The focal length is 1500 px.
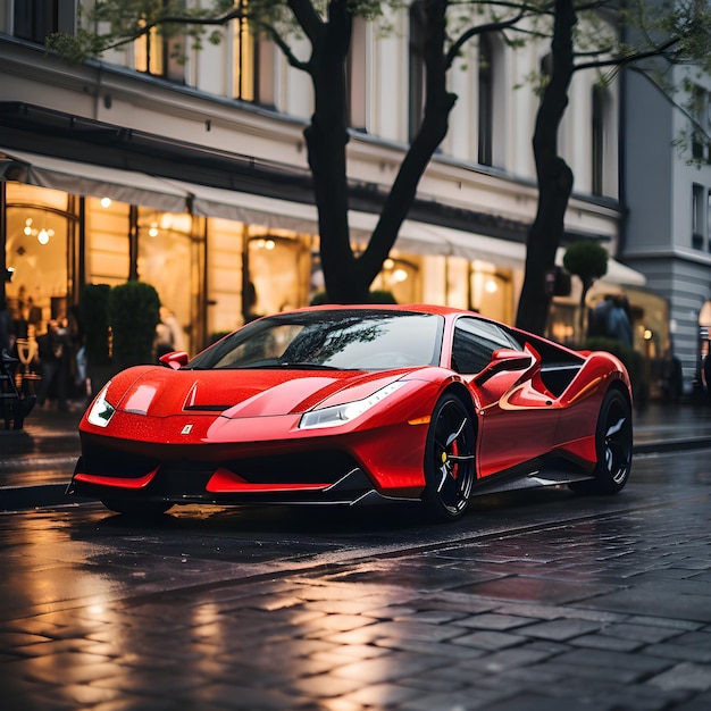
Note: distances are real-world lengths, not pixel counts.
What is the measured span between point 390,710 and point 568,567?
2.95 metres

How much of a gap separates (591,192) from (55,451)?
2934 centimetres

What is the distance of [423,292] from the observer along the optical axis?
32.2 metres

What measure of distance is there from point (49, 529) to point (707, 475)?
6997 millimetres

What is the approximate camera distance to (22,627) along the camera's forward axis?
199 inches

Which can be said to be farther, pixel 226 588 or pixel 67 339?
pixel 67 339

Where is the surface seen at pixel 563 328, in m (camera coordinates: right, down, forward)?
(5.07, -0.65, 36.47)

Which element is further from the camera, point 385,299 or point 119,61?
point 119,61

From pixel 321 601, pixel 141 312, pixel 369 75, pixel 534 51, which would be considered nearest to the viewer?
pixel 321 601

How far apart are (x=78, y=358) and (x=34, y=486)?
1345cm

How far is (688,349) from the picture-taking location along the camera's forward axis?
1655 inches

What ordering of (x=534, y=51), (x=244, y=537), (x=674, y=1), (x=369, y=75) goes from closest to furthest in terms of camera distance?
(x=244, y=537), (x=674, y=1), (x=369, y=75), (x=534, y=51)

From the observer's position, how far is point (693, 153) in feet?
138

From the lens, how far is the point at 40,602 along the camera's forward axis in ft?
18.3

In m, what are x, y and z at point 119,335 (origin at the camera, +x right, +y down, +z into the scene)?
(-2.96, -0.25, 18.83)

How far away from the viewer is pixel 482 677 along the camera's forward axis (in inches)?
167

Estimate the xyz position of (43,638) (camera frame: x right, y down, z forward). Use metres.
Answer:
(-1.01, 0.92, 4.85)

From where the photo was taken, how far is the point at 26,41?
2216cm

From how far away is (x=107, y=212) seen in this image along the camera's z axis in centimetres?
2389

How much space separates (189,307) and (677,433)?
30.9ft

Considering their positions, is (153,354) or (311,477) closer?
(311,477)

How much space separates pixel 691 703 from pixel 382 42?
28318 mm

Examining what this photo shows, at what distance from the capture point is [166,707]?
12.8ft
